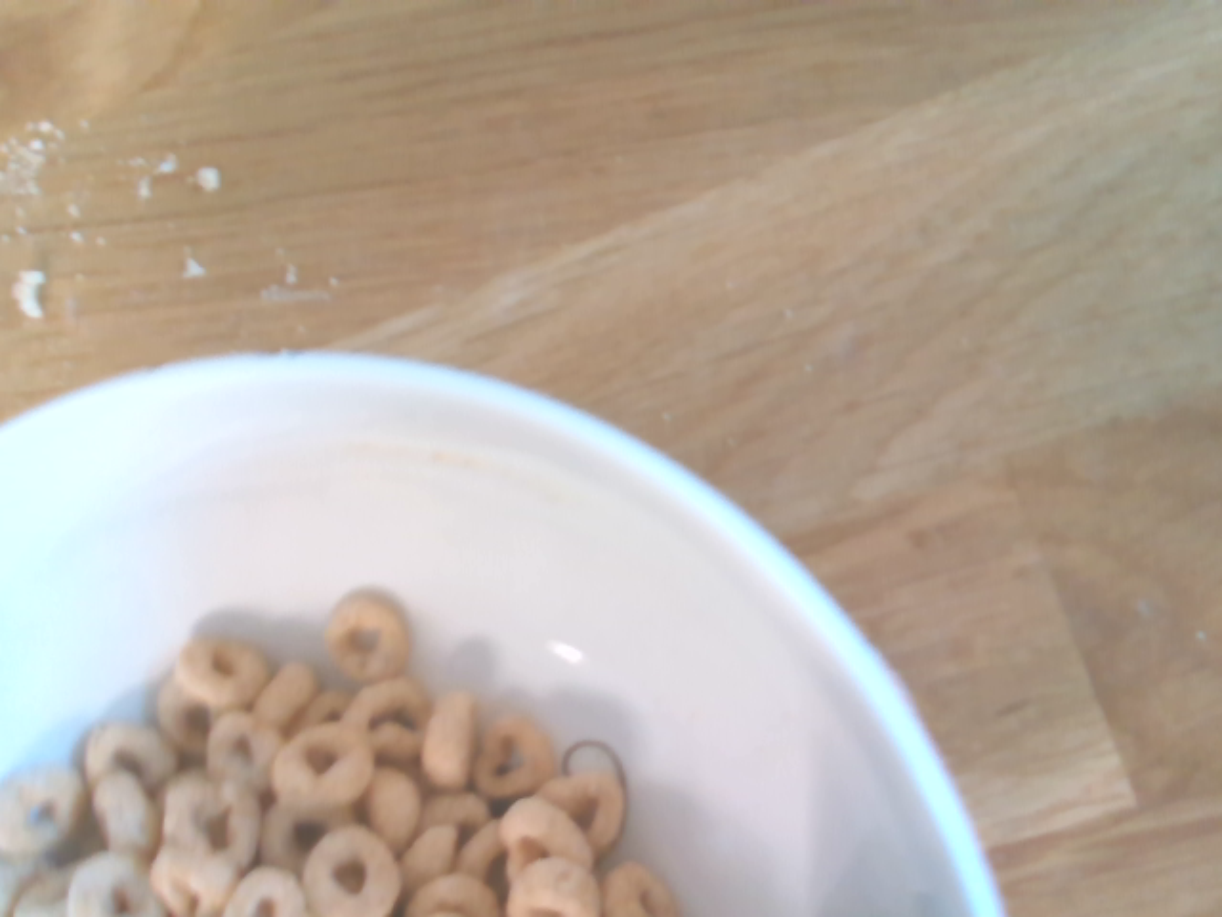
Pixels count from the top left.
Input: Width across the cereal seen at (367, 635), please.
Output: 12 mm.
Input: In this picture, how far from the camera is the cereal seen at (367, 635)?
Output: 161 mm.
